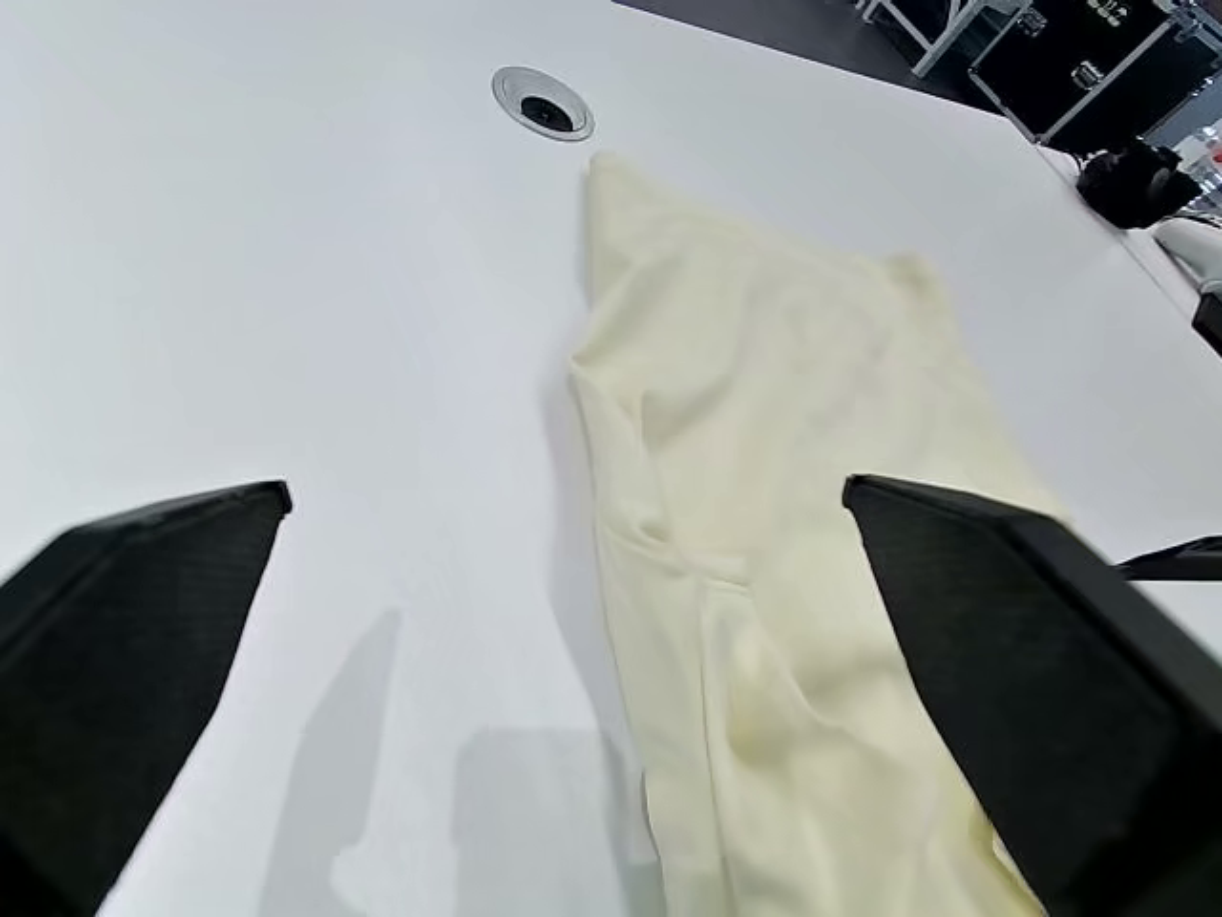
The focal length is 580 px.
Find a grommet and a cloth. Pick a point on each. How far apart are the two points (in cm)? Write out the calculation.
Grommet: at (531, 96), depth ≈ 33.6 cm
Cloth: at (753, 367), depth ≈ 29.2 cm
Offset across the image ≈ 20.3 cm
Depth offset = 33.6 - 29.2 = 4.4 cm
Total distance = √(offset across the image² + depth offset²) = √(20.3² + 4.4²) = 20.8 cm
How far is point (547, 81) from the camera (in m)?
0.35
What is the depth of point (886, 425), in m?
0.31
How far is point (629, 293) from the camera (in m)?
0.28
